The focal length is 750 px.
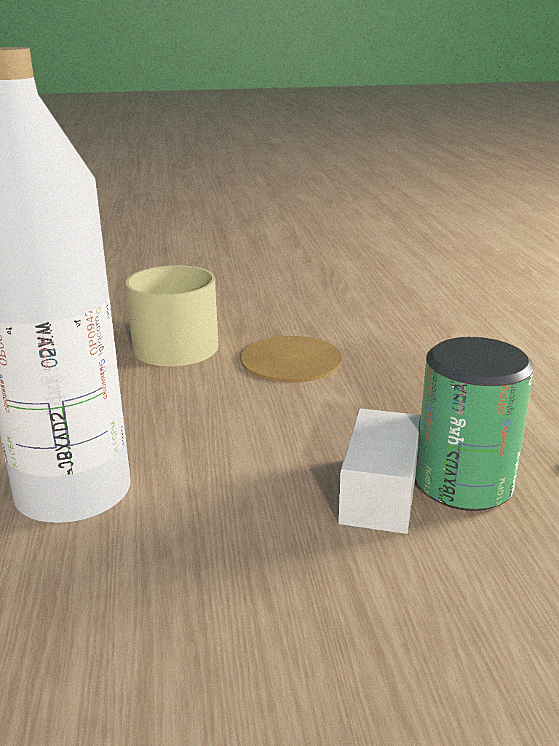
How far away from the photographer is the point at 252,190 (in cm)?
146.5

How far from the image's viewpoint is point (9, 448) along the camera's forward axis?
52.2cm

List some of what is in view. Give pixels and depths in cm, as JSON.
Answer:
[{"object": "box", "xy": [380, 471], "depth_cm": 50.9}, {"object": "mug", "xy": [172, 316], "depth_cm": 74.1}]

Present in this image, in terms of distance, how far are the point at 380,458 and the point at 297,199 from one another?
957 millimetres

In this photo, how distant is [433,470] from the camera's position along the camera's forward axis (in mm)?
543

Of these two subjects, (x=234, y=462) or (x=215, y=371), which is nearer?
(x=234, y=462)

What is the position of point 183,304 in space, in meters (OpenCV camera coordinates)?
(-0.095, -0.067, 0.738)

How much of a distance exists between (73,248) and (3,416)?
13.2 cm

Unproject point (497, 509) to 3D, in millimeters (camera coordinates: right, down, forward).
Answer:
(160, 100, 547)

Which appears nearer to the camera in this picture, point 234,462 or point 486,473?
point 486,473

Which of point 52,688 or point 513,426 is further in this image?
point 513,426

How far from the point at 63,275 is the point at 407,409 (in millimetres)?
345

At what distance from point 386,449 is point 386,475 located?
3.2 cm

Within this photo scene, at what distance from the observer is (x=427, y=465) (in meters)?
0.548

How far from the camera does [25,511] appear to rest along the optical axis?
1.780 feet

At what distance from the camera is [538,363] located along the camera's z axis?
765mm

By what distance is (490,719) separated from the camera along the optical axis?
15.27 inches

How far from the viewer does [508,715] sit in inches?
15.36
